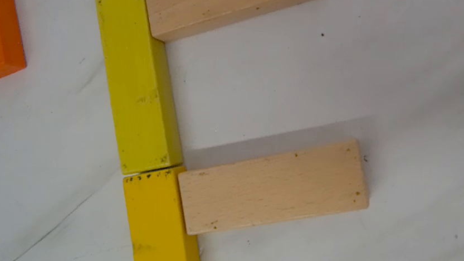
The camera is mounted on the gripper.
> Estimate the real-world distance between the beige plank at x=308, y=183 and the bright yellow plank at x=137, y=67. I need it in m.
around 0.10 m
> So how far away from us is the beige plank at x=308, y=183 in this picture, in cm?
around 17 cm
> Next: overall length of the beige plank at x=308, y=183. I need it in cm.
around 9 cm
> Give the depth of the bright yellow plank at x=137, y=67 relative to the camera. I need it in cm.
around 19 cm
